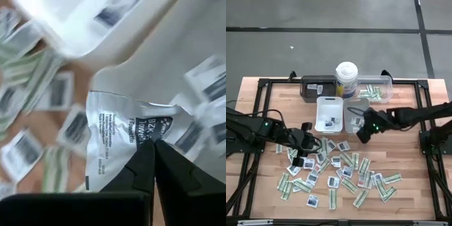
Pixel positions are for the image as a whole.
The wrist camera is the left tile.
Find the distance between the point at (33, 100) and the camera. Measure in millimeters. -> about 277 mm
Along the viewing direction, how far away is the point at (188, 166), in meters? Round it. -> about 0.07 m
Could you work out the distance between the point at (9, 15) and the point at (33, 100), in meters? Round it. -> about 0.15 m
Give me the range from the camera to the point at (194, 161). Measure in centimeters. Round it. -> about 19 cm
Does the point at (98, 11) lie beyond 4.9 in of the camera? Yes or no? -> yes
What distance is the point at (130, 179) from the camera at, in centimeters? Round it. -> about 6 cm
